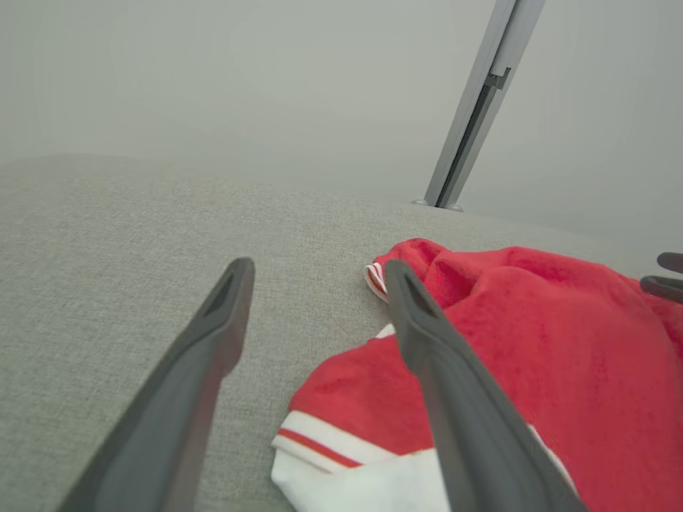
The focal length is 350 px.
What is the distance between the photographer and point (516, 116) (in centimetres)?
62.9

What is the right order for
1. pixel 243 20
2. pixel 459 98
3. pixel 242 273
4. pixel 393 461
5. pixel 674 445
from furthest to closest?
pixel 459 98 → pixel 243 20 → pixel 674 445 → pixel 393 461 → pixel 242 273

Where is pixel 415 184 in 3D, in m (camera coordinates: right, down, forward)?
(0.149, -0.145, 0.698)

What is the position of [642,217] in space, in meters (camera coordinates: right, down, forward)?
(0.649, -0.082, 0.745)

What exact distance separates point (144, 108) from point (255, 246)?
1.663ft

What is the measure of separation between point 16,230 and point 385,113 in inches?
21.50

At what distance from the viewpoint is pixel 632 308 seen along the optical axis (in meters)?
0.225

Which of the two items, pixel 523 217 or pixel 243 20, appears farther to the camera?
pixel 523 217

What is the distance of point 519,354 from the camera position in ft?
0.617

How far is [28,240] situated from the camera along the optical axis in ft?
0.778

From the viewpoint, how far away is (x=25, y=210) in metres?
0.269

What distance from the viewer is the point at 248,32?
1.754 ft

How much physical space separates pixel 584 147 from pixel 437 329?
0.765m

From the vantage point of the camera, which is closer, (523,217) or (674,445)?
(674,445)

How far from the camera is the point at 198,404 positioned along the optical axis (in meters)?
0.064

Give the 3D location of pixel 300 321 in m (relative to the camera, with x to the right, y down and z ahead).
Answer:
(-0.026, 0.041, 0.217)

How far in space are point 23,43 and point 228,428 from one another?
29.53 inches

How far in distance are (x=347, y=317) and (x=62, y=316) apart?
16.7 centimetres

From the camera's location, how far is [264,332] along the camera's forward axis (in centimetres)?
20.5

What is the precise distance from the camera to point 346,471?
0.477ft

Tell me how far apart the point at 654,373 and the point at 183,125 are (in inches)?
27.65

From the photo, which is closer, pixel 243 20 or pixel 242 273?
pixel 242 273

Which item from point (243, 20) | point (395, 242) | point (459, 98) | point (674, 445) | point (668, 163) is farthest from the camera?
point (668, 163)
